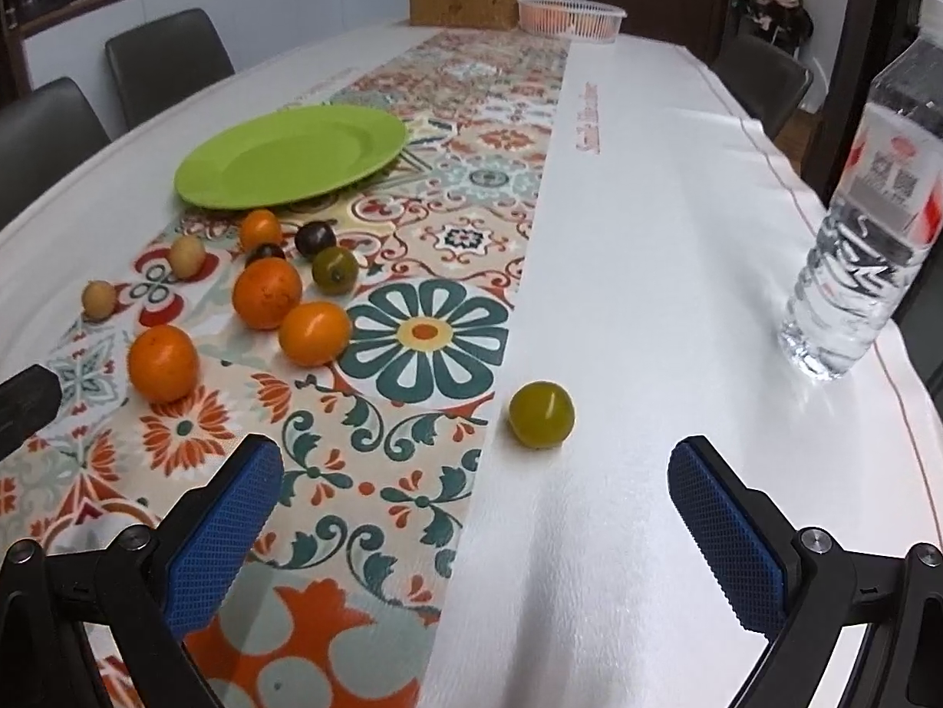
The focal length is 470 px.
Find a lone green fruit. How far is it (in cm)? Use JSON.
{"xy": [540, 414], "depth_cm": 19.2}
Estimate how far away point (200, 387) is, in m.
0.217
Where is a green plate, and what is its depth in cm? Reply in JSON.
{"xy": [289, 157], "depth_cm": 41.2}
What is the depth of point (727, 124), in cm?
56.2
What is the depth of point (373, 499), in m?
0.181
